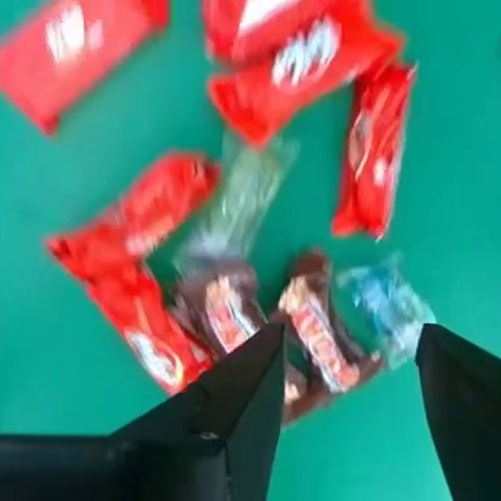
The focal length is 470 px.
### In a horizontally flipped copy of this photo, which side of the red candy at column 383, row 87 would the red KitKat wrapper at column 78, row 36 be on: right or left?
right

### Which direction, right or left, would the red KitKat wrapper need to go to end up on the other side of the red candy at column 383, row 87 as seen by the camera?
right

